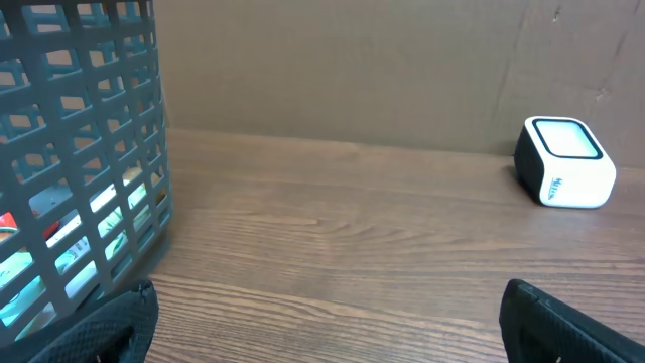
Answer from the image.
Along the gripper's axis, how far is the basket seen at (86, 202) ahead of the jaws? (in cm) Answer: 11.4 cm
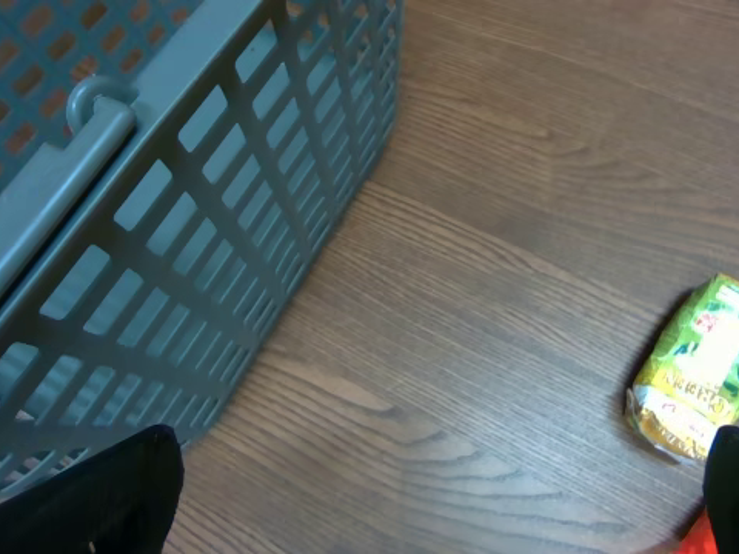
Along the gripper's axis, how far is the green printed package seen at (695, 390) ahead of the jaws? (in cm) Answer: 20.5 cm
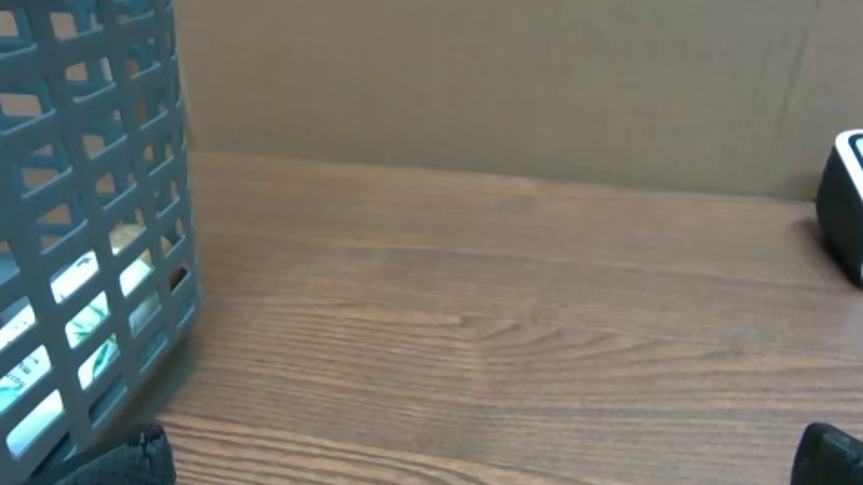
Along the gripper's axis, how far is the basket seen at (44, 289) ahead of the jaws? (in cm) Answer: 11.4 cm
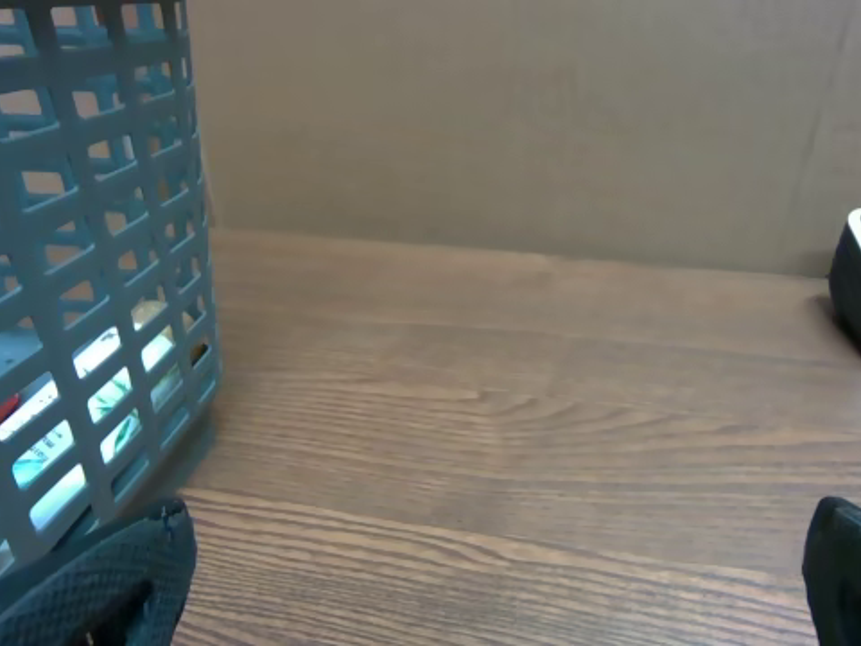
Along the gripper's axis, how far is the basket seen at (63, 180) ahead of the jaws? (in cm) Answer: 14.2 cm
